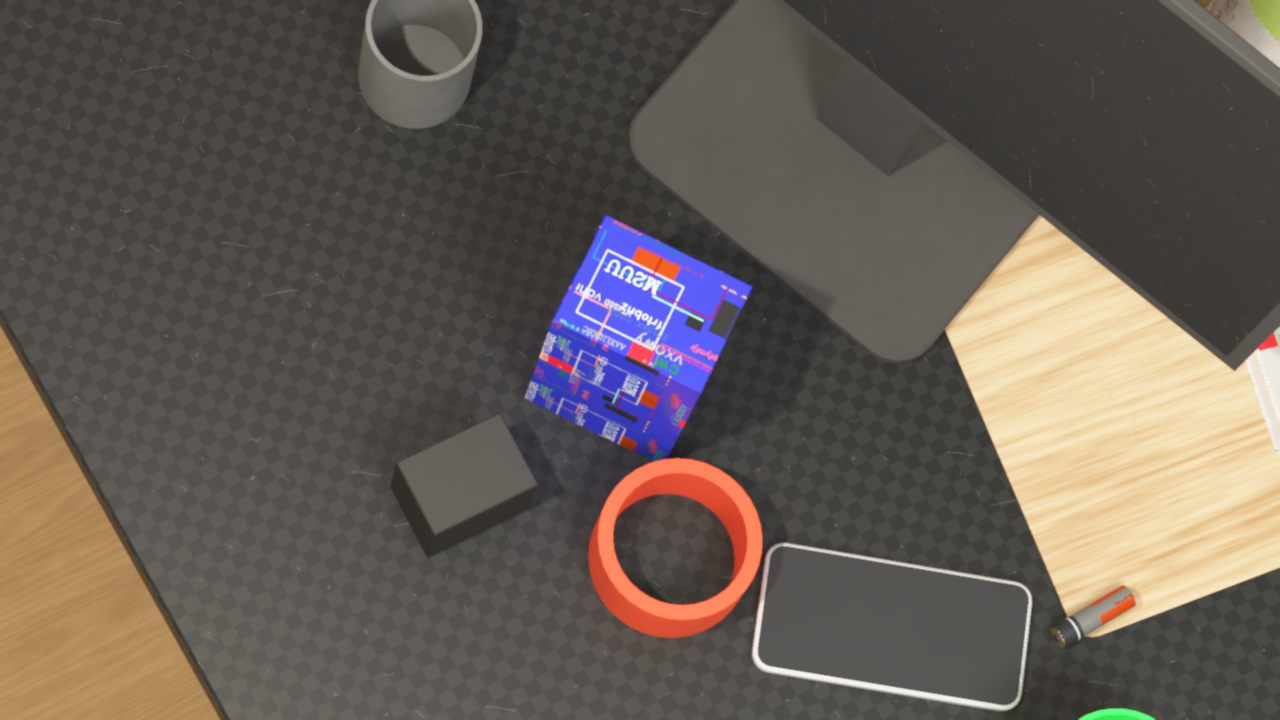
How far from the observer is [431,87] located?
84.93 inches

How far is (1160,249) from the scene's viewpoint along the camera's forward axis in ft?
6.698

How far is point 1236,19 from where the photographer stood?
7.101 ft

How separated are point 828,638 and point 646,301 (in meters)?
0.245

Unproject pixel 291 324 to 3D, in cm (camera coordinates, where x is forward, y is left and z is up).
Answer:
(218.0, 20.0, 2.0)

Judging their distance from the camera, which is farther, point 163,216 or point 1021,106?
point 163,216

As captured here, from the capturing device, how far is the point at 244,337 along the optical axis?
7.133ft

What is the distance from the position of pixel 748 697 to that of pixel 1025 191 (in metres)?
0.326

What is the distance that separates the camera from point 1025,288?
2.241 metres

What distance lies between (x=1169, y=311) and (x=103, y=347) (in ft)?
1.971

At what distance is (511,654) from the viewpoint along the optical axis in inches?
84.34

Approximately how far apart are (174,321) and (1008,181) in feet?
1.576

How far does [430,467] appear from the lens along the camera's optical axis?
210.7cm

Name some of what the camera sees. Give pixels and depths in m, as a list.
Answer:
- box [635, 339]: 2.038 m

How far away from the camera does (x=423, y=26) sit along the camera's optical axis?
2236 millimetres

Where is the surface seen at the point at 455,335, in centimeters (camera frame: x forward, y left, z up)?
(219.0, 10.6, 1.4)

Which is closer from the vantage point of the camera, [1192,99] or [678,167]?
[1192,99]

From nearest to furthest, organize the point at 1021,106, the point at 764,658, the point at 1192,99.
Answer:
the point at 1192,99 < the point at 1021,106 < the point at 764,658
